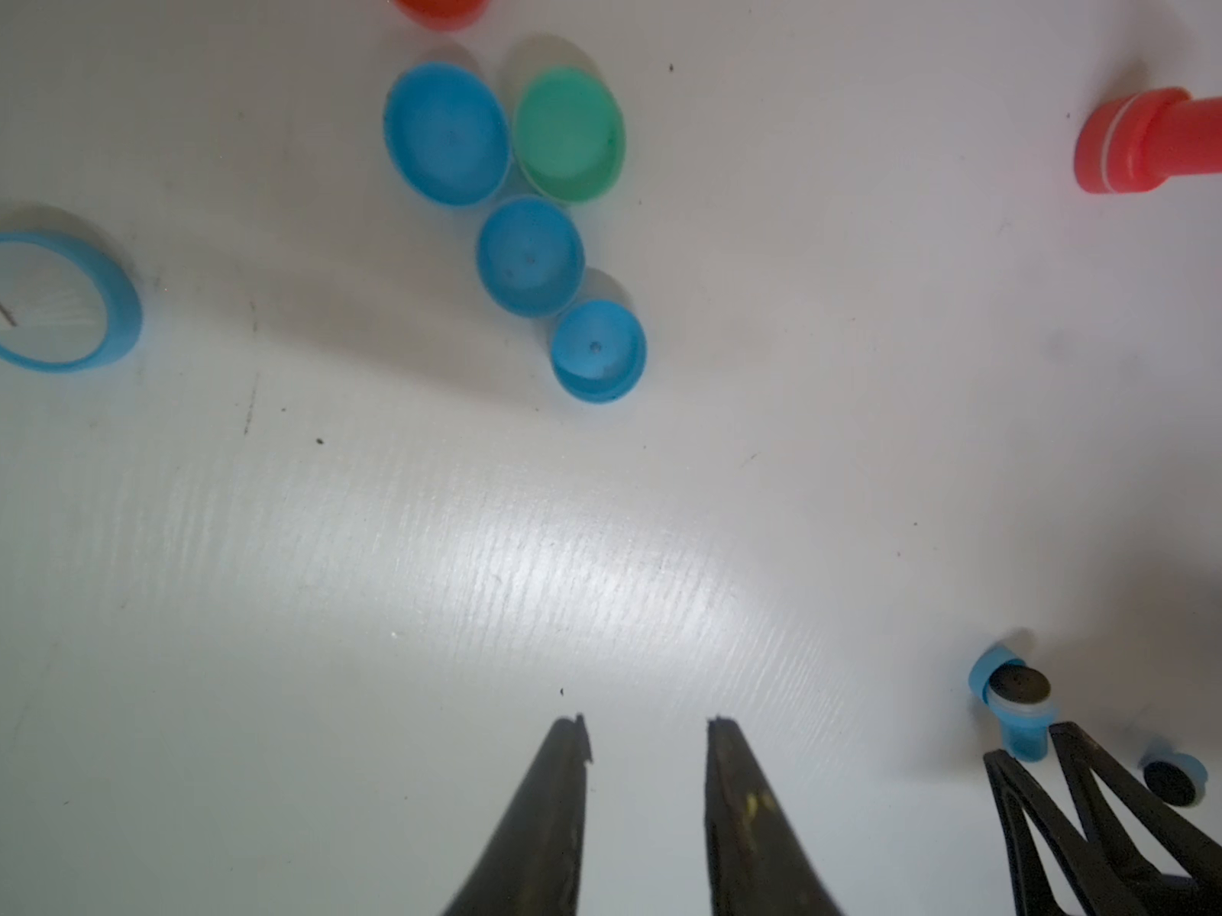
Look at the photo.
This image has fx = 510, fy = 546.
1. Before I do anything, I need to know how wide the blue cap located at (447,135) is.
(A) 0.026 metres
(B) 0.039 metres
(A) 0.026 metres
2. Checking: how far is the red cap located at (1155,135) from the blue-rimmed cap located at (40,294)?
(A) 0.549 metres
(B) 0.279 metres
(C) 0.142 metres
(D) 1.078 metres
(B) 0.279 metres
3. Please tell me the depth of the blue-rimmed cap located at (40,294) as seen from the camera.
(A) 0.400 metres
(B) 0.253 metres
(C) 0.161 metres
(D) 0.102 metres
(D) 0.102 metres
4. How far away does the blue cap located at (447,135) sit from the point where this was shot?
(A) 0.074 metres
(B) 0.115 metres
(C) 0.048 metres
(B) 0.115 metres
